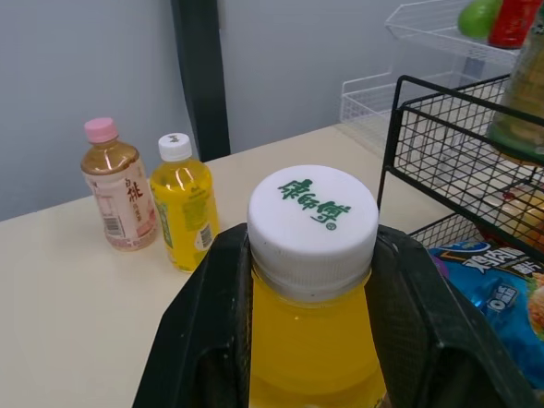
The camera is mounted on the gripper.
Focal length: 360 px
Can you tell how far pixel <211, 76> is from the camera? Approximately 68.4 cm.
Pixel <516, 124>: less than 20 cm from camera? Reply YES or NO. NO.
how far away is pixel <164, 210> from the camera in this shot Maybe 36.0 cm.
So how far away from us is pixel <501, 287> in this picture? I'd say 28.0 cm.
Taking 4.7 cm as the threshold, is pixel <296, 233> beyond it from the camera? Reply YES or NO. YES.
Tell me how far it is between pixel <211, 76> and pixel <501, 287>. Approximately 58.5 cm.
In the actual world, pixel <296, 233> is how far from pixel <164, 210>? It's about 30.5 cm.
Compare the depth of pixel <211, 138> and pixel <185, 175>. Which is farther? That's pixel <211, 138>.
